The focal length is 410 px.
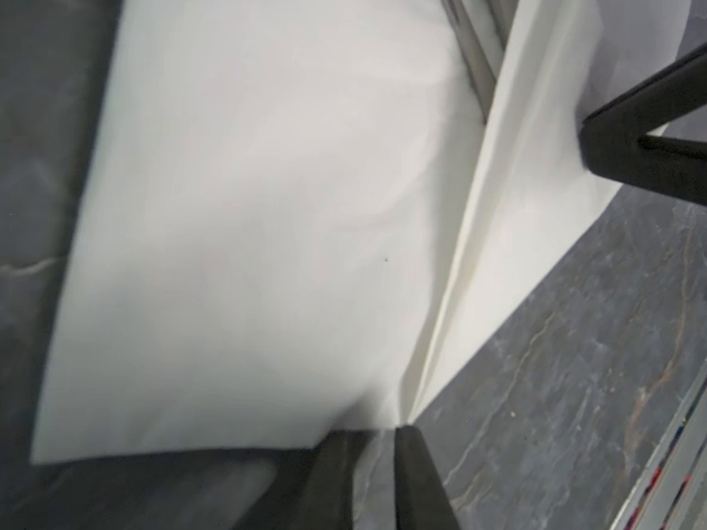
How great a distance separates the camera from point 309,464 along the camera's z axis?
9.9cm

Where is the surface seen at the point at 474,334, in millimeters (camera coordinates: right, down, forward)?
(36, 18, 121)

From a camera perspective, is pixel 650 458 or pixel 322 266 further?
pixel 650 458

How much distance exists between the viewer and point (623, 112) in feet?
0.359

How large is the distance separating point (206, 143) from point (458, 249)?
0.069 meters

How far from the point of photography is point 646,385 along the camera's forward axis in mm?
184

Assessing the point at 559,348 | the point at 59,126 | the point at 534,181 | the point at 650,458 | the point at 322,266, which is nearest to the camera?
the point at 59,126

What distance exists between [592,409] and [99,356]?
6.60 inches

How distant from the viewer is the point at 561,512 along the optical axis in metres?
0.158

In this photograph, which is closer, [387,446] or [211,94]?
[211,94]

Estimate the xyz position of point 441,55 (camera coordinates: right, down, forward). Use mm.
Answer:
(23, -50, 99)

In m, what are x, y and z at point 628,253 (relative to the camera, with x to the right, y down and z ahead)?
(0.113, -0.005, 0.164)

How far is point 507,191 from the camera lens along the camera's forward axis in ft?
0.378

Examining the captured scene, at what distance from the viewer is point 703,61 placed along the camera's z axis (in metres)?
0.093

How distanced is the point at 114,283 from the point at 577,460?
16.8cm

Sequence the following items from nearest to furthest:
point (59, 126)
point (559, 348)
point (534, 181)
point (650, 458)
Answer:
point (59, 126), point (534, 181), point (559, 348), point (650, 458)

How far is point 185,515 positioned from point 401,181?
0.263ft

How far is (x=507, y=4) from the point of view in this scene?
0.107m

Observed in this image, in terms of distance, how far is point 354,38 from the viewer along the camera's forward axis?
3.39 inches

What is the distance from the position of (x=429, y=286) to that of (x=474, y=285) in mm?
16

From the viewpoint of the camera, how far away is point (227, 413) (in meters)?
0.087

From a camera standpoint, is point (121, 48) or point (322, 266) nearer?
point (121, 48)

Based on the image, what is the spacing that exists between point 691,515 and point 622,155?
0.696ft
